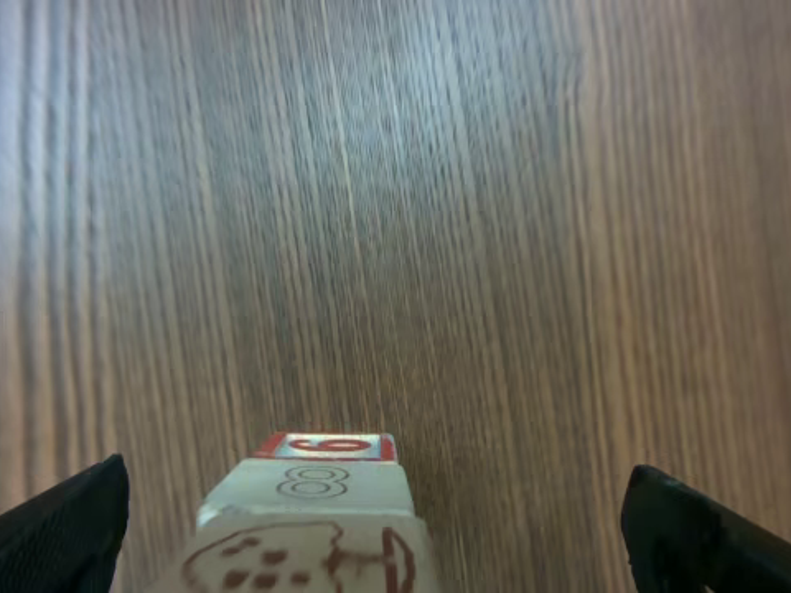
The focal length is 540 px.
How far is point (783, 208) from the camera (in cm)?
13.9
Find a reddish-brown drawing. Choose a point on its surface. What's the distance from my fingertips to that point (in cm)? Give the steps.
Where the fingertips would meet: at (374, 490), depth ≈ 9.5 cm
Reddish-brown drawing: at (276, 557), depth ≈ 5.9 cm
Forward = object depth - fingertip depth = 5.9 - 9.5 = -3.6 cm
Right of the fingertips ≈ -1.1 cm
Down from the fingertips ≈ -0.5 cm
Straight-line distance = sqrt(forward^2 + right^2 + down^2) = sqrt((-3.6)^2 + (-1.1)^2 + (-0.5)^2) = 3.8 cm
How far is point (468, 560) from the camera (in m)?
0.132
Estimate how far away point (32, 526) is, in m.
0.070
